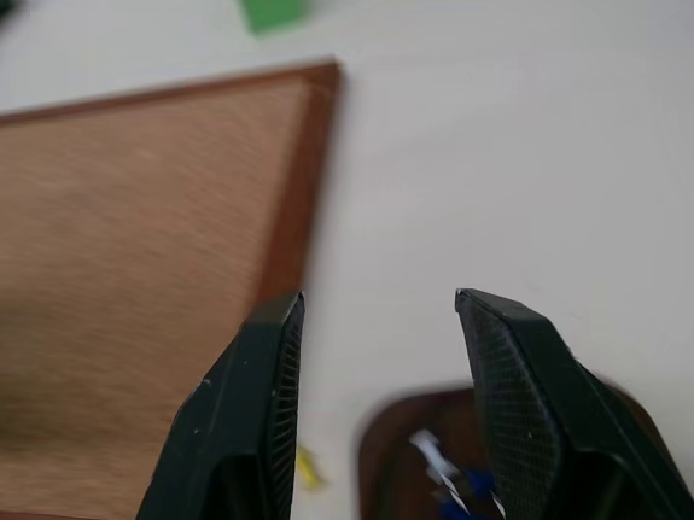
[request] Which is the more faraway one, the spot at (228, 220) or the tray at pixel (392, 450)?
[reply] I think the spot at (228, 220).
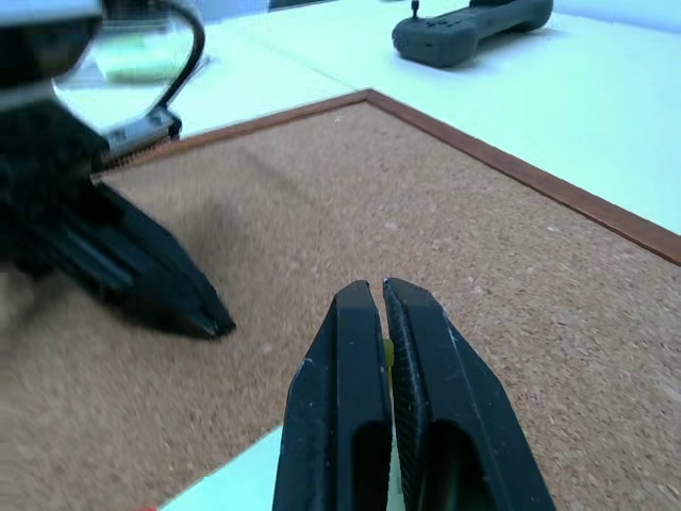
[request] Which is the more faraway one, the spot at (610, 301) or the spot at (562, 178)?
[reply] I think the spot at (562, 178).
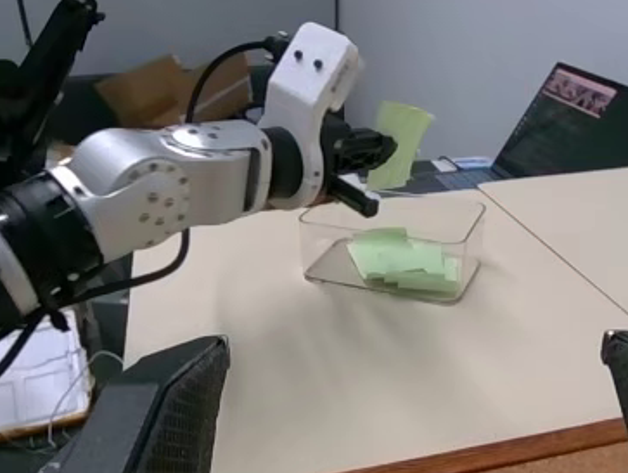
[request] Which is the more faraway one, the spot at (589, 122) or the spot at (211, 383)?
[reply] I think the spot at (589, 122).
